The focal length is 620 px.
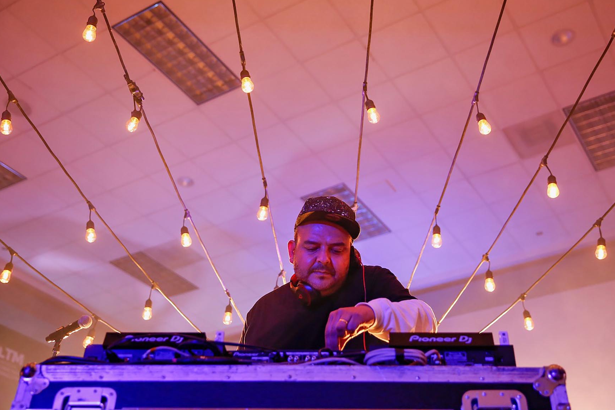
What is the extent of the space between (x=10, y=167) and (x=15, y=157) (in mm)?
257

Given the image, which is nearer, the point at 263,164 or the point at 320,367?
the point at 320,367

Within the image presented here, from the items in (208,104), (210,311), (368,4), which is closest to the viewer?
(368,4)

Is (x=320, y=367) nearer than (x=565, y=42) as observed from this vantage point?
Yes

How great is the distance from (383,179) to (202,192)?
222cm

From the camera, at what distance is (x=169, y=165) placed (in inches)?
283

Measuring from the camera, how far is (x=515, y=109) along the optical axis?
21.2 ft

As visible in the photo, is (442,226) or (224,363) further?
(442,226)

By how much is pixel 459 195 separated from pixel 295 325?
616 cm

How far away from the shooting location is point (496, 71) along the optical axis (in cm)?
599

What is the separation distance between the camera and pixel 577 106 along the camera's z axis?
650cm

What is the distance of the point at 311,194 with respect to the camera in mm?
7768

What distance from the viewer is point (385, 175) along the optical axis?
7.41 metres

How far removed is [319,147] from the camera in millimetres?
6961

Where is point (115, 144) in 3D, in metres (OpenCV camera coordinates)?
(-2.12, -0.67, 6.88)

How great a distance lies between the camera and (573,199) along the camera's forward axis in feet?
25.7

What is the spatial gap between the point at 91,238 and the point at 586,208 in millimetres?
6077

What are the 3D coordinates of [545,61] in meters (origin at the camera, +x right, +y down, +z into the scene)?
(2.28, -1.37, 5.91)

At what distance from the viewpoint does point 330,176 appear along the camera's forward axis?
24.4 feet

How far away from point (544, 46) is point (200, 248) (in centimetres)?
533

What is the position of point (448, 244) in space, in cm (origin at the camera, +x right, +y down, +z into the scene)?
(199, 56, 877)

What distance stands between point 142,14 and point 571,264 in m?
6.80

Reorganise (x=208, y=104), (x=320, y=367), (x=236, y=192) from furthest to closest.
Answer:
(x=236, y=192) → (x=208, y=104) → (x=320, y=367)
